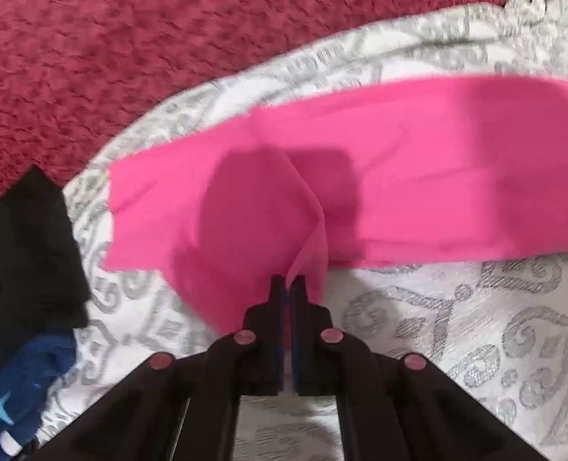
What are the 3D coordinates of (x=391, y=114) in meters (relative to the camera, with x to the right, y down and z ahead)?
(0.070, -0.076, 0.155)

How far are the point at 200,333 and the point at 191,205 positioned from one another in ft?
0.277

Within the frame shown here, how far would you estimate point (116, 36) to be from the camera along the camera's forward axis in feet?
0.451

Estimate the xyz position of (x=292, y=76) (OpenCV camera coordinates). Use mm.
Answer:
(6, -128, 200)

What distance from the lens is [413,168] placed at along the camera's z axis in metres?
0.144

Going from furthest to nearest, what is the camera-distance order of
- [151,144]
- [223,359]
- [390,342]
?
[151,144] → [390,342] → [223,359]

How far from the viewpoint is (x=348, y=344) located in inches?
3.04

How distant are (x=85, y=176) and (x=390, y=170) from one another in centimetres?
28.2

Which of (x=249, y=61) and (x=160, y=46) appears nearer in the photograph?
(x=160, y=46)

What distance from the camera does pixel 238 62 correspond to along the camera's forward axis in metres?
0.207

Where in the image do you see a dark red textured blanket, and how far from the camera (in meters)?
(166,28), 0.153 meters

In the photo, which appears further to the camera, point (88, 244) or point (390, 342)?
point (88, 244)

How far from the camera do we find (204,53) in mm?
187

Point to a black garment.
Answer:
(3, 247)

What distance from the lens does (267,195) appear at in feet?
0.524

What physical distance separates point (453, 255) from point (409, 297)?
35 mm

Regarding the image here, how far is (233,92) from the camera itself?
20.4 centimetres

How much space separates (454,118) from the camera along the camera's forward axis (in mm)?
144

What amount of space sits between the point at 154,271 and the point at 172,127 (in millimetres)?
121
